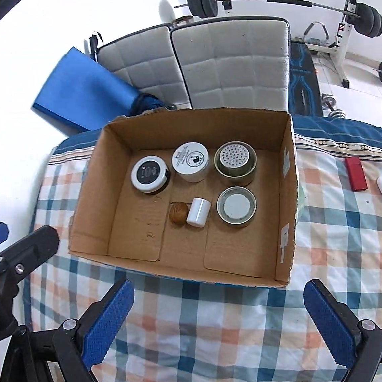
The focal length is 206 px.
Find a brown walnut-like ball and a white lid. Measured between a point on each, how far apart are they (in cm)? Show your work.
Brown walnut-like ball: pixel (177, 212), depth ≈ 34.6 cm
White lid: pixel (237, 206), depth ≈ 32.3 cm
Difference across the image ≈ 9.9 cm
Depth difference = 34.6 - 32.3 = 2.3 cm
Straight-line distance = sqrt(difference across the image^2 + depth difference^2) = sqrt(9.9^2 + 2.3^2) = 10.2 cm
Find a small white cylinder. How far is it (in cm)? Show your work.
Position in the image: (199, 212)
Opposite edges: (194, 226), (203, 199)
Size in the image = sqrt((203 - 194)^2 + (226 - 199)^2) = 28 px
Real size ≈ 4.8 cm
Depth = focal length * real size / size in the image = 206 * 4.8 / 28 = 35.3 cm
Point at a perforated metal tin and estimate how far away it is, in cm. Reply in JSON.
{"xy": [235, 159], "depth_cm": 30.6}
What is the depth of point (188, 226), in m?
0.355
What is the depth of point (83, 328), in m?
0.066
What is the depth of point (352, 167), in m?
0.323
